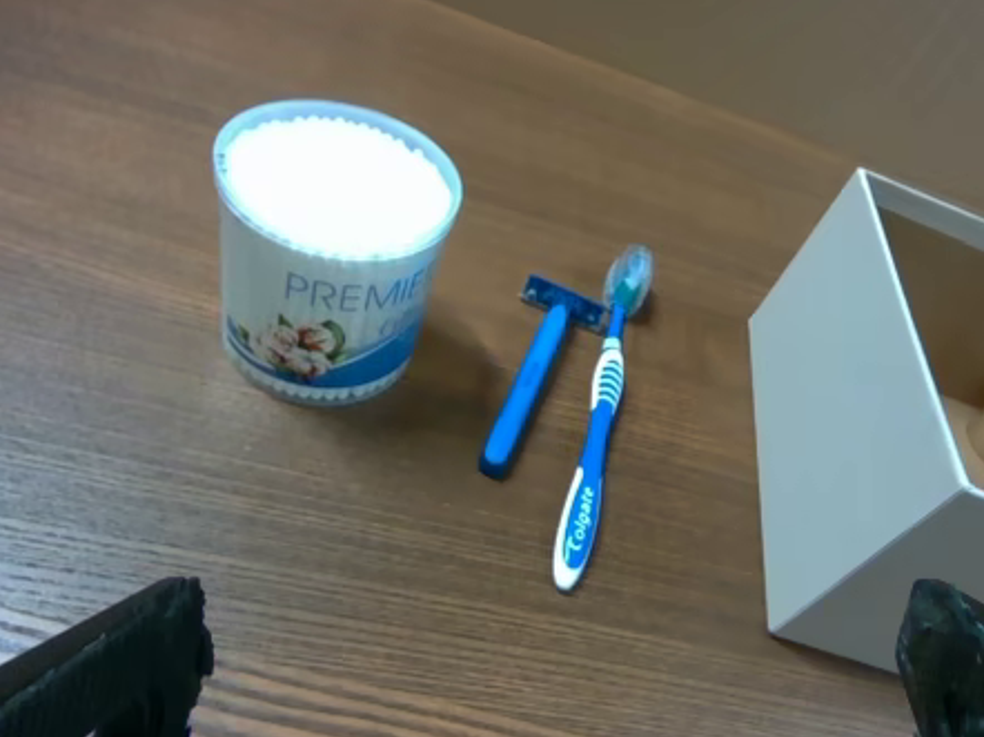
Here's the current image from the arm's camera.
Q1. Which is closer to the hand's fingertips, the round white-lidded jar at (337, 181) or the blue toothbrush at (633, 270)?
A1. Of the round white-lidded jar and the blue toothbrush at (633, 270), the fingers are closer to the round white-lidded jar.

Q2. How far past the fingertips, in the pointing direction, is the blue razor at (573, 310)? No need to be exact.
A2. Measured along the approach axis, the fingertips are short of the blue razor at (573, 310) by 25 cm.

Q3. Is the gripper's aim off the blue razor at (573, 310) by no more than 3 cm?
A3. nope

